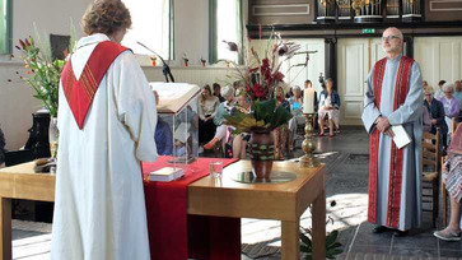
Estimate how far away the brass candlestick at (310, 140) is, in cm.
280.3
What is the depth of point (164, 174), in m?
2.486
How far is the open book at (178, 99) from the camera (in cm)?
262.7
